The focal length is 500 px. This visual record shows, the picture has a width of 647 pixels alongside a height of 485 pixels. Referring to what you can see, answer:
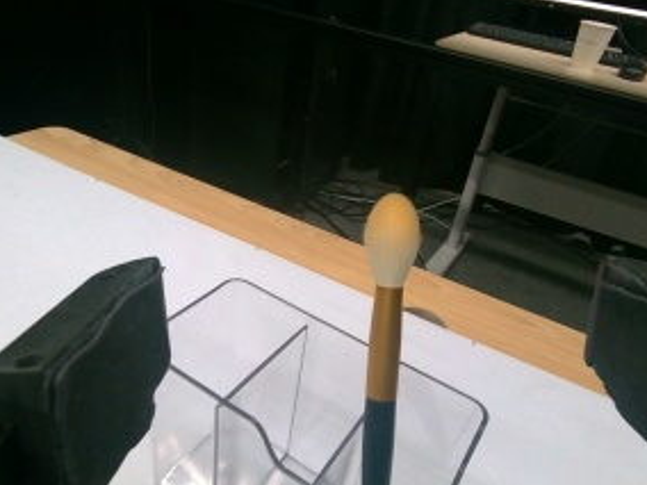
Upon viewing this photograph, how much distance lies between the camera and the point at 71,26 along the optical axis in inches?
52.54

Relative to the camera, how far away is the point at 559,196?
158.7cm

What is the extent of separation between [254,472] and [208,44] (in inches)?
60.07

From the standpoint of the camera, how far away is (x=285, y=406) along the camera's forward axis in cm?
24.5

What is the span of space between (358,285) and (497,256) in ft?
4.94

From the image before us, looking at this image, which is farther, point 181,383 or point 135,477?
point 135,477

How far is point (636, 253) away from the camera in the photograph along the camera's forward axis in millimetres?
1868

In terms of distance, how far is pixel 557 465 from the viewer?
293 millimetres

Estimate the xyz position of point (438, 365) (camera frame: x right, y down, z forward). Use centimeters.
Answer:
(8.2, 8.8, 35.2)

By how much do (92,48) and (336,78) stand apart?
71.5cm

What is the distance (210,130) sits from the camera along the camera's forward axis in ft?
5.43

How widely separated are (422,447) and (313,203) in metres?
1.72

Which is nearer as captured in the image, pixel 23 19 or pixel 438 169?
pixel 23 19

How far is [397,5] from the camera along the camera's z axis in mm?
1787

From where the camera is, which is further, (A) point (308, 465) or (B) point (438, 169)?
(B) point (438, 169)

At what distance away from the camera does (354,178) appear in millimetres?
2175

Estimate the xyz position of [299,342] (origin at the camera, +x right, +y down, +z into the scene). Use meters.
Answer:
(-0.011, 0.045, 0.222)
